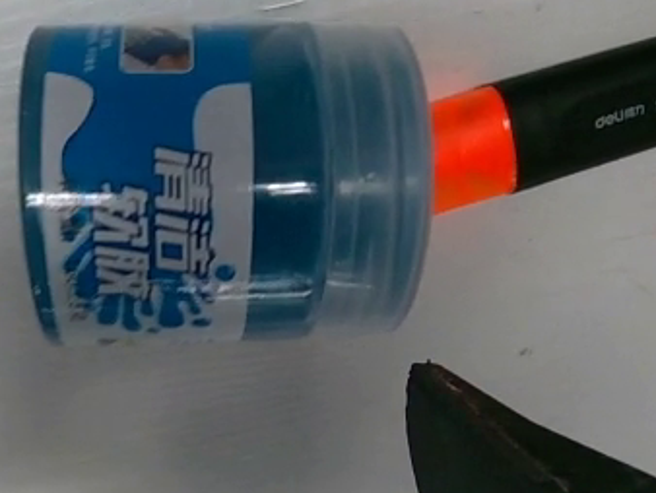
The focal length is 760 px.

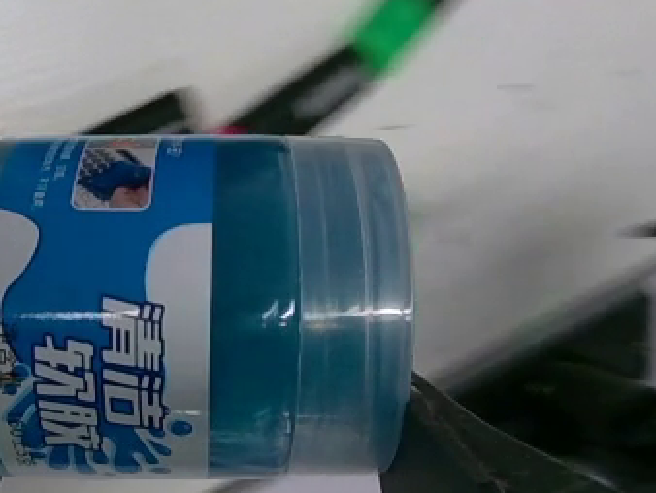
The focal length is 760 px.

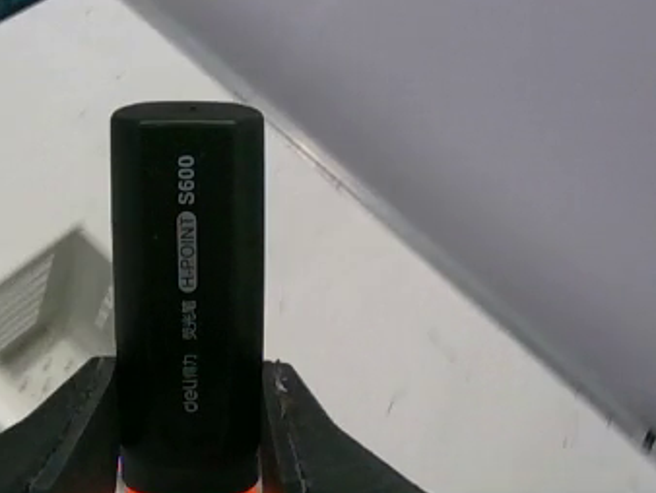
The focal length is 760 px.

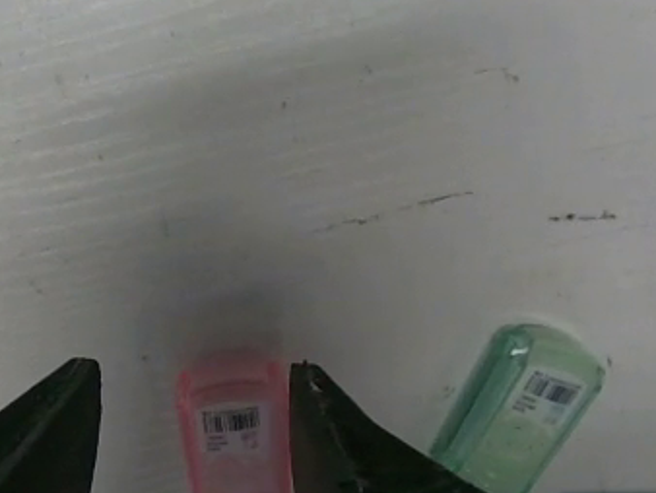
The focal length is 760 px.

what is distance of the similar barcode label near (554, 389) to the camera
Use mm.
187
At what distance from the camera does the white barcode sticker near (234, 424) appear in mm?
174
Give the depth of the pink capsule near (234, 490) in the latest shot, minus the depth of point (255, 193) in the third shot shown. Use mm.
58
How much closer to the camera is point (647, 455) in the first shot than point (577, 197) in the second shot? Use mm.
196
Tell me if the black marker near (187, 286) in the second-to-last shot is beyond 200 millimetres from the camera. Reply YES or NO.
NO.
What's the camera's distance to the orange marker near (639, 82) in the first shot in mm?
190
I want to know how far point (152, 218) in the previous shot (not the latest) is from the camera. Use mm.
118
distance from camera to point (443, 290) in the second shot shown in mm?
408
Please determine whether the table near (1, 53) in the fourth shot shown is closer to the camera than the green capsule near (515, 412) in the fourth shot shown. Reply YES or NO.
YES.
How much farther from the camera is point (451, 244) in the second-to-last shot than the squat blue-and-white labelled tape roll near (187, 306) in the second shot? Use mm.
536
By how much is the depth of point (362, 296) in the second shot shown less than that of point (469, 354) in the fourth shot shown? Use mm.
79
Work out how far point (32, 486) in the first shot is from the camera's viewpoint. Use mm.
215
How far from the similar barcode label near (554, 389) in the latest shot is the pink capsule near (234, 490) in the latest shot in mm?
80
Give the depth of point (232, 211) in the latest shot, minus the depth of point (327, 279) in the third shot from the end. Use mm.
55
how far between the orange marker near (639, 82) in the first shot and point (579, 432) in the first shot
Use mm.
110
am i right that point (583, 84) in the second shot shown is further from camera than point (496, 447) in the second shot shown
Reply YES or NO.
YES.
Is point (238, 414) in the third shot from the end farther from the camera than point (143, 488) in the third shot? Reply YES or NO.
NO.
